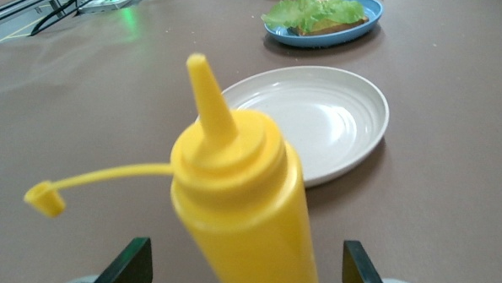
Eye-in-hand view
Rotate this picture by 180°. Which side is the bottle at column 239, row 192 on relative to the small cap at column 44, row 198, right or left?
Answer:
Left.
Which border of the frame, right or left, lies nearest the small cap at column 44, row 198?
Answer:
Left.
